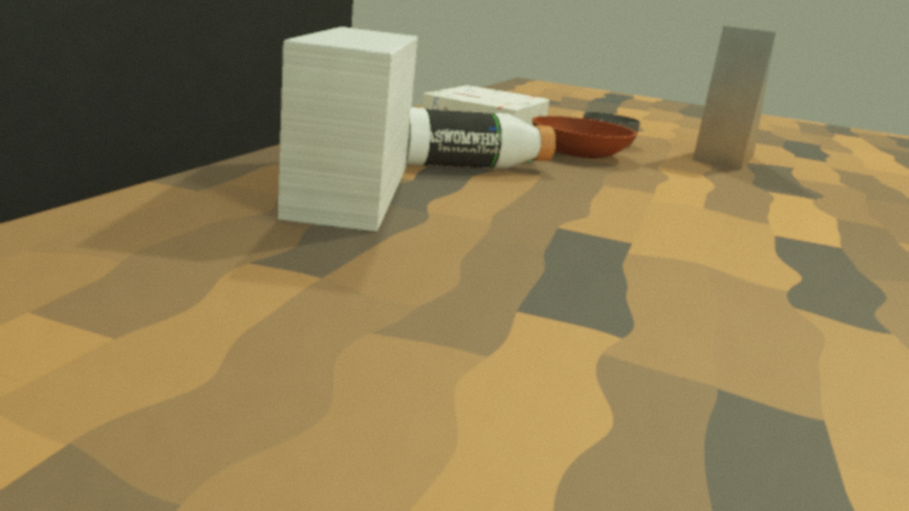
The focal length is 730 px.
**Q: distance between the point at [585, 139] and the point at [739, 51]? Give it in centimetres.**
About 18.9 cm

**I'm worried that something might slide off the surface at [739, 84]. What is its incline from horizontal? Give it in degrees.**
About 90°

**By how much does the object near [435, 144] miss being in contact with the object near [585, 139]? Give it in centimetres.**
About 4.4 cm

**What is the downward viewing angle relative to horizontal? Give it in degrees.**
About 20°

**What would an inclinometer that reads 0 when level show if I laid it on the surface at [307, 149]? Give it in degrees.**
About 90°

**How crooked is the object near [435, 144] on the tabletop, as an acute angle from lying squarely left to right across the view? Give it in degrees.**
About 18°

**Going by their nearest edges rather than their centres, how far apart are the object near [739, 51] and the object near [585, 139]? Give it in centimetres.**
About 7.7 cm

